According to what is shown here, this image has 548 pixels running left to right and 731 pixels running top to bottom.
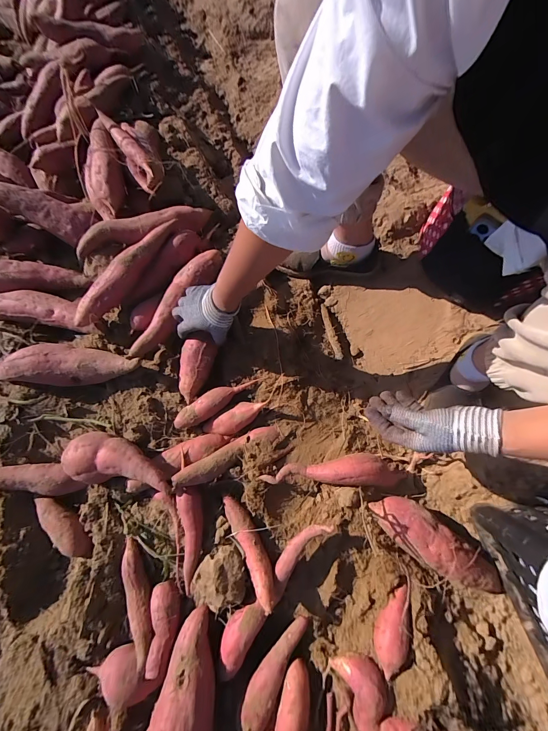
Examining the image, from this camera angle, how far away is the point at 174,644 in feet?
1.627

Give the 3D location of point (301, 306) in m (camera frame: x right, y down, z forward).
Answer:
(0.059, -0.125, 0.683)

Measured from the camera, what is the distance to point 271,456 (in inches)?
22.90

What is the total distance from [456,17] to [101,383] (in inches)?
26.10

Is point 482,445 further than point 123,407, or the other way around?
point 123,407

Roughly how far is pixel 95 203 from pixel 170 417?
1.515 feet

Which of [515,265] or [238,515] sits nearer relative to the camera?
[515,265]

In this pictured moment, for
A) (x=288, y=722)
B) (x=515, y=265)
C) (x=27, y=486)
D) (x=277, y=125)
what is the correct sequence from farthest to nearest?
(x=27, y=486) → (x=288, y=722) → (x=515, y=265) → (x=277, y=125)

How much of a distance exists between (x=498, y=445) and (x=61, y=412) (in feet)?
2.284

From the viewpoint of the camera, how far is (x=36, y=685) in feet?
1.636

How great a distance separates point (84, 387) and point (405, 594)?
2.201ft

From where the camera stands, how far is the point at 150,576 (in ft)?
1.783

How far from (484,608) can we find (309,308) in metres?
0.624

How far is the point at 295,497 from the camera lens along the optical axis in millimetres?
593

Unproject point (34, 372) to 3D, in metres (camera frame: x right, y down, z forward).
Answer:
(-0.427, 0.013, 0.574)

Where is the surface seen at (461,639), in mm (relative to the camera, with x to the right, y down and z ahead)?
(304, 445, 522)

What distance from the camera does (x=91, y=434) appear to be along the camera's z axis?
0.559 m

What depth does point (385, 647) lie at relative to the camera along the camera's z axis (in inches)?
19.01

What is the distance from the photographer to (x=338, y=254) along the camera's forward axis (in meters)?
0.624

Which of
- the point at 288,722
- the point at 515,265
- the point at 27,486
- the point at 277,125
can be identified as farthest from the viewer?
the point at 27,486

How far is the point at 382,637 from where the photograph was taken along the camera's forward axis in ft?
1.611

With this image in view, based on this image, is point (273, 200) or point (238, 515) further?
point (238, 515)
